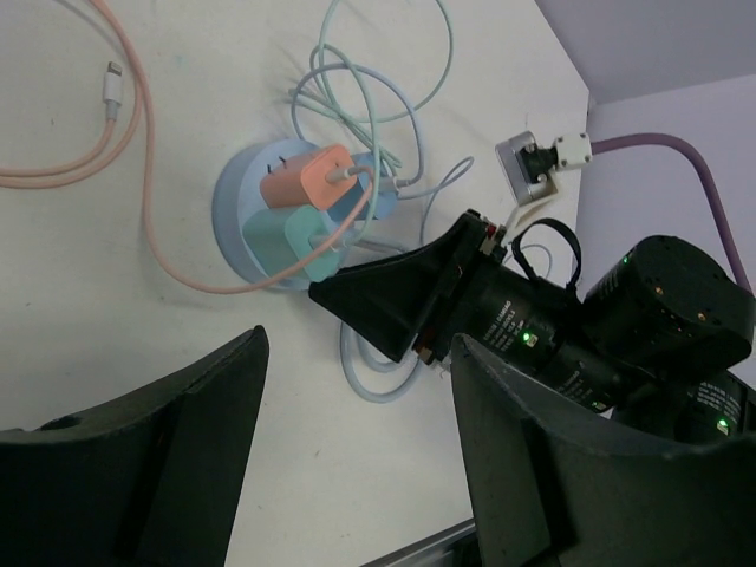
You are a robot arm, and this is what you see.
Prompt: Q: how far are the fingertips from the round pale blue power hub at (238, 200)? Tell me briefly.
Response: Around 160 millimetres, I'd say.

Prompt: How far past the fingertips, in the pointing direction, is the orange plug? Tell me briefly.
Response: 125 millimetres more.

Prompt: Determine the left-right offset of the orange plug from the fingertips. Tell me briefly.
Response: Something like 39 millimetres left.

